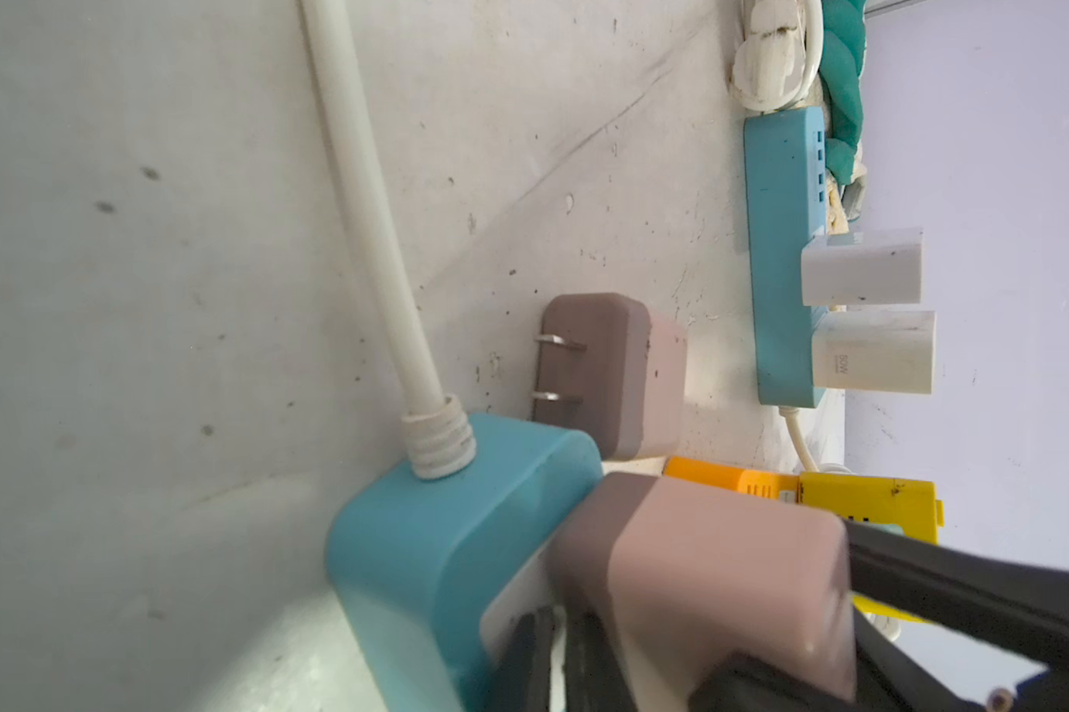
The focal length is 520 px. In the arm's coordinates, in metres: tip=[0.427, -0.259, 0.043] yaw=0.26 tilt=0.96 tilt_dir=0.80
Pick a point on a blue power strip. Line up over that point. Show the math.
Blue power strip: at (442, 535)
Going straight down, the gripper lands at: (560, 643)
Error right in the image ≈ -0.019 m
Error up in the image ≈ 0.022 m
Image right, in the arm's axes = (cos(yaw), sin(yaw)) = (cos(0.26), sin(0.26)) = (0.966, 0.257)
Image up, in the arm's axes = (-sin(yaw), cos(yaw)) = (-0.257, 0.966)
Move = error right × image right + error up × image up = -0.019 × (0.966, 0.257) + 0.022 × (-0.257, 0.966) = (-0.024, 0.016) m
New position = tip + move = (0.427, -0.259) + (-0.024, 0.016) = (0.403, -0.243) m
Length of the move = √((-0.024)² + 0.016²) = 0.029 m
Lined up to begin with (within 0.02 m)? 0.029 ≥ 0.02, so no
